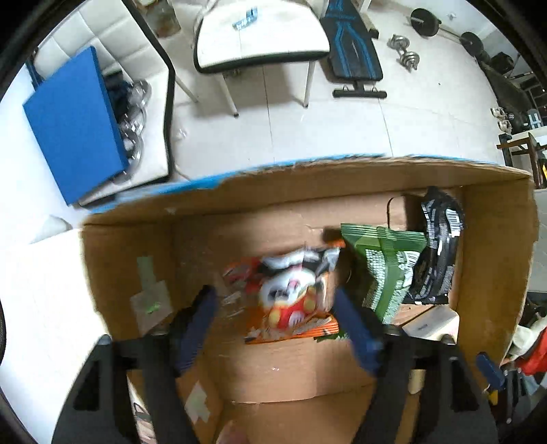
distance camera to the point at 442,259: 149 mm
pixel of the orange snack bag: 291,297
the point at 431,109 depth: 838 mm
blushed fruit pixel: blushed fruit not visible
